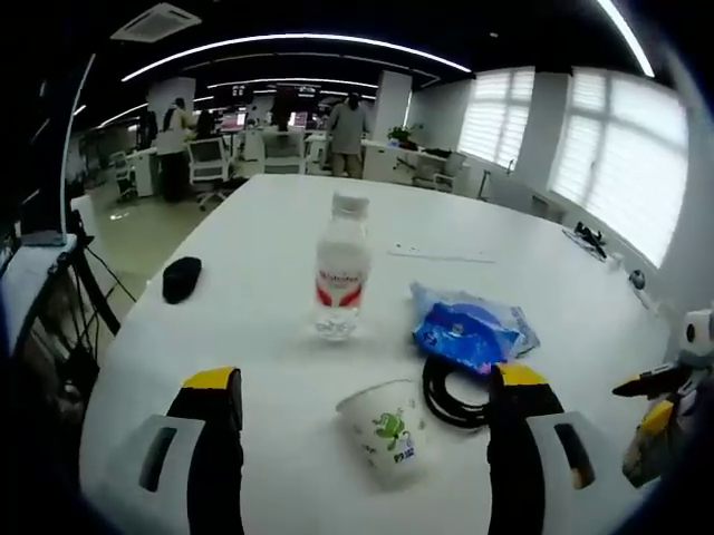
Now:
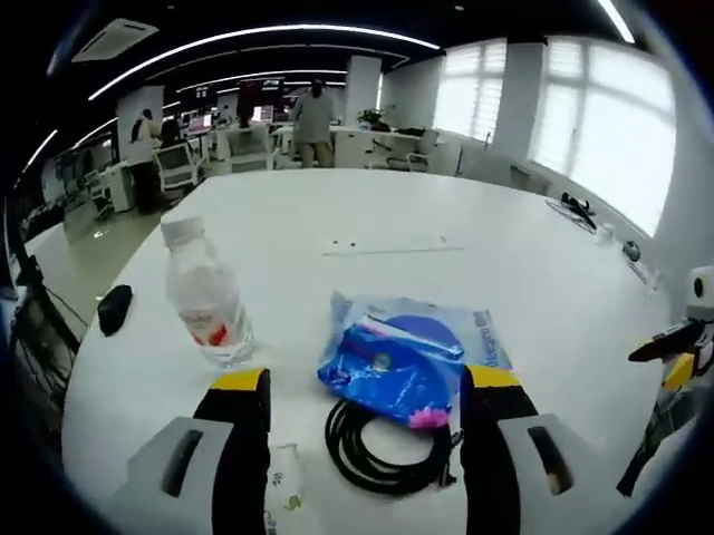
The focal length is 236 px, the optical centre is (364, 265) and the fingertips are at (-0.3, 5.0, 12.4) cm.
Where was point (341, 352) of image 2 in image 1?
[427, 321]
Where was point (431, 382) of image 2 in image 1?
[490, 346]
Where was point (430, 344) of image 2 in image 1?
[487, 321]
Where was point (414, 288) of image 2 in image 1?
[467, 285]
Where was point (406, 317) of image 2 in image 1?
[465, 304]
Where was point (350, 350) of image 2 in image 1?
[434, 320]
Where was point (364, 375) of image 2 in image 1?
[445, 338]
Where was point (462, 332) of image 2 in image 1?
[504, 320]
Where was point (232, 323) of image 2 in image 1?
[363, 289]
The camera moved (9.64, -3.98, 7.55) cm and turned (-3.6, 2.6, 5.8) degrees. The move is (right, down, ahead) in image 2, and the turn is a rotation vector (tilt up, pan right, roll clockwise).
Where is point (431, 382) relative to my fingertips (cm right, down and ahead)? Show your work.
In image 1: (490, 346)
Lens distortion: large, but it has little effect on this depth
Corrected for the turn = (490, 346) rotated by (3.6, -2.6, -5.8) degrees = (481, 316)
Parallax in y = 316 - 382 = -66 px
Pixels from centre = 316 - 265 = 51 px
Depth = (focal length · move down - pixels from centre · move ahead) / parallax = (236 · (-3.98) - 51 · 7.55) / (-66) = (-939.28 - 385.05) / (-66) = -1324.33 / (-66) = 20.1 cm
Right of the camera ≈ 6.3 cm
Down from the camera ≈ 11.3 cm
Offset = (right, down, depth) - fingertips = (6.3, 11.3, 20.1) - (-0.3, 5.0, 12.4) = (6.6, 6.3, 7.7) cm
Is that point where the fingertips would close? no
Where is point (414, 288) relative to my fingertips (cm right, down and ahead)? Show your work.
In image 1: (467, 285)
Lens distortion: too large to triangulate
Depth by eye ≈ 35.5 cm
Right of the camera = (x - centre x) · depth / focal length = (414 - 364) · 35.5 / 236 = 7.5 cm
Down from the camera = (y - centre y) · depth / focal length = (288 - 265) · 35.5 / 236 = 3.5 cm
Offset = (right, down, depth) - fingertips = (7.5, 3.5, 35.5) - (-0.3, 5.0, 12.4) = (7.8, -1.5, 23.1) cm
Is that point where the fingertips would close? no
